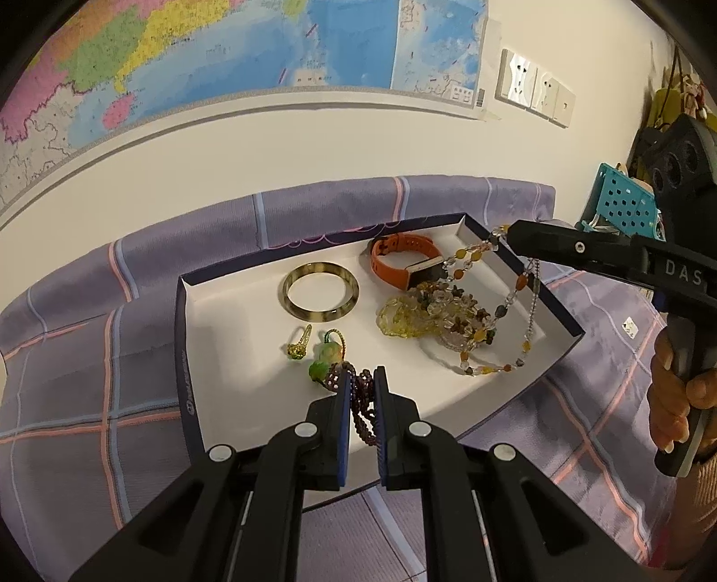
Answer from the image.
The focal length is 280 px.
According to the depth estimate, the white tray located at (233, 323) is 19.8 cm from the camera.
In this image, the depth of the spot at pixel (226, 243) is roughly 25.8 cm.
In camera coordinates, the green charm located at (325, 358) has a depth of 17.7 cm.
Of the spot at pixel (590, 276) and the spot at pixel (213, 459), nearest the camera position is the spot at pixel (213, 459).
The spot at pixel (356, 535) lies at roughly 11.3 cm from the camera.
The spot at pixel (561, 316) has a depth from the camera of 20.5 cm.
